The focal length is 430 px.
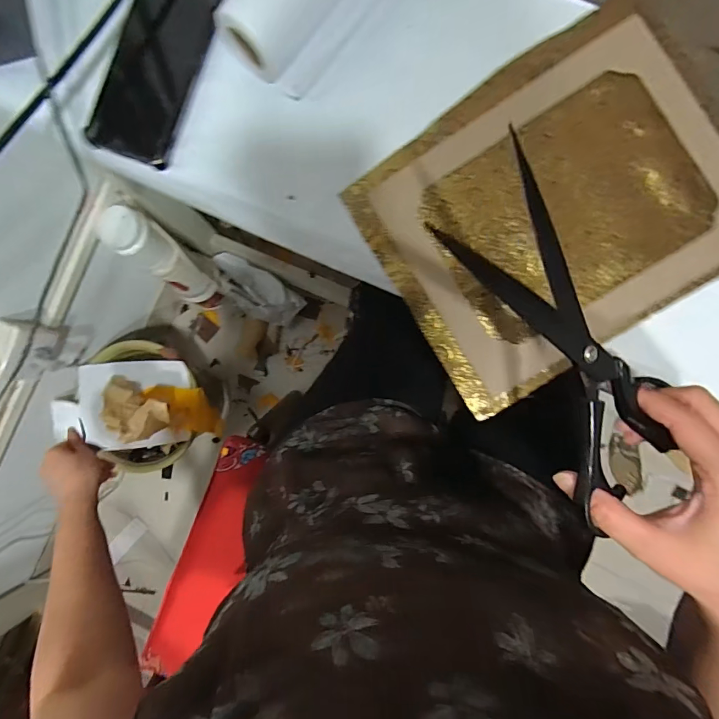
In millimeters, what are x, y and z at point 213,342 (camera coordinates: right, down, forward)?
(-379, -39, 1084)

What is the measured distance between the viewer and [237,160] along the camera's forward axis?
1.248 ft

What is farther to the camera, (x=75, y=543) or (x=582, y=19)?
(x=75, y=543)

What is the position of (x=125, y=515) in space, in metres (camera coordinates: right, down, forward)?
(-0.628, 0.419, 1.080)

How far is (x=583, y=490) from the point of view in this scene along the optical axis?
0.267 m

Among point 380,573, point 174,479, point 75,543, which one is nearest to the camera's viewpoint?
point 380,573

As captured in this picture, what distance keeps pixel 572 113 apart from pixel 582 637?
377mm

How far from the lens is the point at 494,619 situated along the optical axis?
239 millimetres

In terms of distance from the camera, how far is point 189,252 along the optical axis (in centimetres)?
92.6

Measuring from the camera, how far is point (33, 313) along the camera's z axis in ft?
2.170

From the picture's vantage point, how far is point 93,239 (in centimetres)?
71.5

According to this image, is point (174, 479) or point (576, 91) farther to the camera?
point (174, 479)

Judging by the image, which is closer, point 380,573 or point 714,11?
point 380,573

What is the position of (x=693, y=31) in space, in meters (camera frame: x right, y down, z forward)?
(0.257, -0.254, 0.381)

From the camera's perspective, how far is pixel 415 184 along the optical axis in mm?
376

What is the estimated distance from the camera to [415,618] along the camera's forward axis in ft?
0.752

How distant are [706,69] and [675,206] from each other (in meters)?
0.109

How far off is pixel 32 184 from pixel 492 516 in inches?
27.27

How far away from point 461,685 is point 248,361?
0.952 meters

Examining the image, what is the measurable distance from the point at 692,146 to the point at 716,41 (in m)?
0.084

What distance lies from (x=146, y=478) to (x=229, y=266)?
1.955ft

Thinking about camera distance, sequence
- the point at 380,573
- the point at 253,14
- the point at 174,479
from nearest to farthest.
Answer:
the point at 380,573
the point at 253,14
the point at 174,479

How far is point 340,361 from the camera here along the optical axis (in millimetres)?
574
